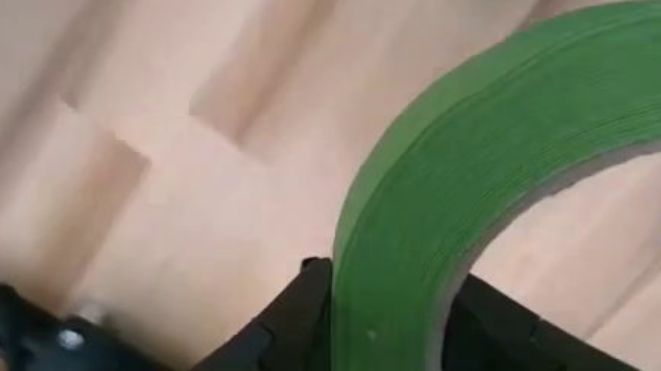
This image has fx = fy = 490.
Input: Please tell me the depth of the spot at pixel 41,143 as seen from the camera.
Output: 22.6 centimetres
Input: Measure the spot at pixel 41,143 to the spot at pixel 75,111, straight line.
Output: 2.3 centimetres
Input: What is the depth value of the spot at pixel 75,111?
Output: 22.1 centimetres
